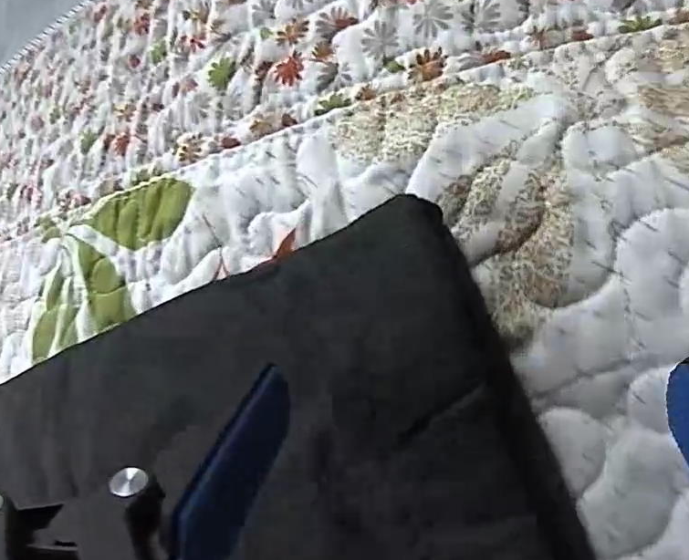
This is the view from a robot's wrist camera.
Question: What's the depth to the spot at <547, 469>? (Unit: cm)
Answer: 11.9 centimeters.

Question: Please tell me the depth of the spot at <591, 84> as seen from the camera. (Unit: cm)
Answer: 13.1 centimeters.

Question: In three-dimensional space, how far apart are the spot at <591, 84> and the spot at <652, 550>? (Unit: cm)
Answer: 11.9 centimeters.

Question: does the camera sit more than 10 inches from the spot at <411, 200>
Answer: No.

